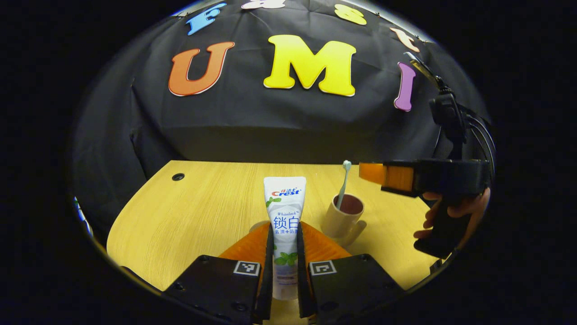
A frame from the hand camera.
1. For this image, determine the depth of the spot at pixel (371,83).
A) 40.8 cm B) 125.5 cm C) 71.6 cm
A) 40.8 cm
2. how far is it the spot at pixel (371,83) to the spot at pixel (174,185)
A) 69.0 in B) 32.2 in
B) 32.2 in
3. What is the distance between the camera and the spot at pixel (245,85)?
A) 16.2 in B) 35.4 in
A) 16.2 in
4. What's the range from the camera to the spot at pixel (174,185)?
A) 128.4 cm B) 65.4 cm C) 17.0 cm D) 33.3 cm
D) 33.3 cm
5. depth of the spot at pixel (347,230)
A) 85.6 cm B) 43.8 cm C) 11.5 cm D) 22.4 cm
D) 22.4 cm
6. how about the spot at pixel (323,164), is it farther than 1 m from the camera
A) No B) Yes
A) No
